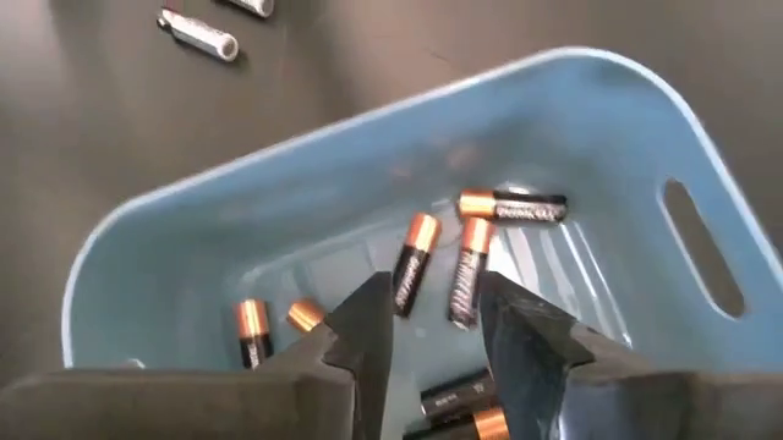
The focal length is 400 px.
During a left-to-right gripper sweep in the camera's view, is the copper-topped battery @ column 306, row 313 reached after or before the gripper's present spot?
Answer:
before
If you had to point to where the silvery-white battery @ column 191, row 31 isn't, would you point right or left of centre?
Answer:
right
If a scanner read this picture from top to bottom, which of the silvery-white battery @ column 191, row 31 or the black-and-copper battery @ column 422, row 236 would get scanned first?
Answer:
the silvery-white battery
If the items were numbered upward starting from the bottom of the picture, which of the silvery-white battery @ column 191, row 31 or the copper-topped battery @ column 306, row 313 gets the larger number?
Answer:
the silvery-white battery
